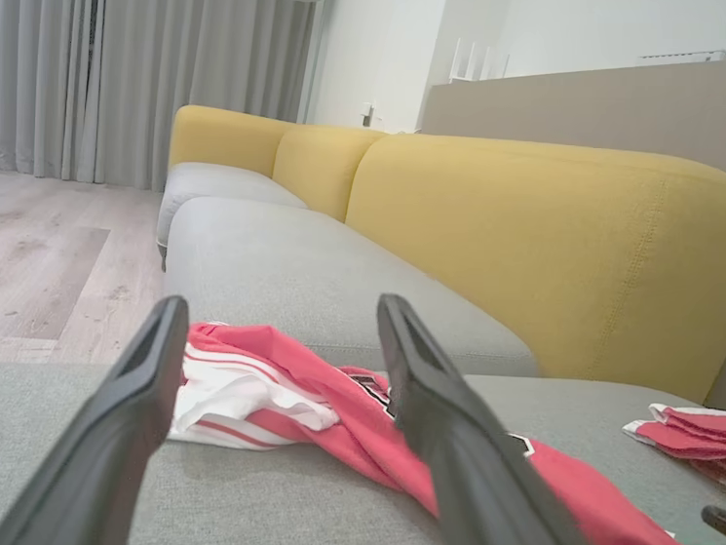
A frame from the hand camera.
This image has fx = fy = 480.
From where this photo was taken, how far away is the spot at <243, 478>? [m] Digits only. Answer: 0.292
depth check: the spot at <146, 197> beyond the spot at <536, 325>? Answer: Yes.
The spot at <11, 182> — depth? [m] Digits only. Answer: 2.570
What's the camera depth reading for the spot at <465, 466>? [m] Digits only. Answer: 0.075
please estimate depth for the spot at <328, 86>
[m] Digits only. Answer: 3.004
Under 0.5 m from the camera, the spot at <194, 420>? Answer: Yes.
